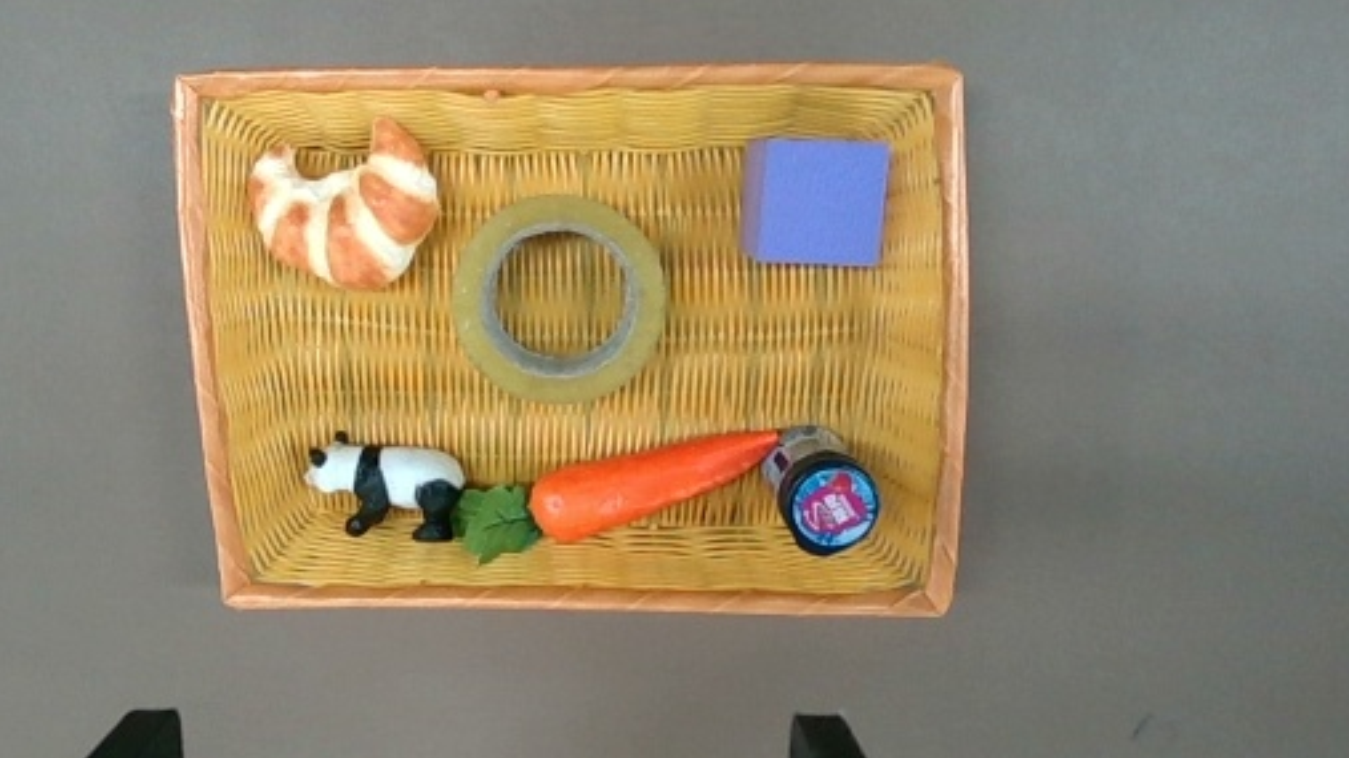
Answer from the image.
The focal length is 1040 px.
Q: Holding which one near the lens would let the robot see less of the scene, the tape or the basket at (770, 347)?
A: the basket
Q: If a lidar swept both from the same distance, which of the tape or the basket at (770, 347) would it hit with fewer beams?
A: the tape
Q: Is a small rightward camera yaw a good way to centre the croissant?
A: no
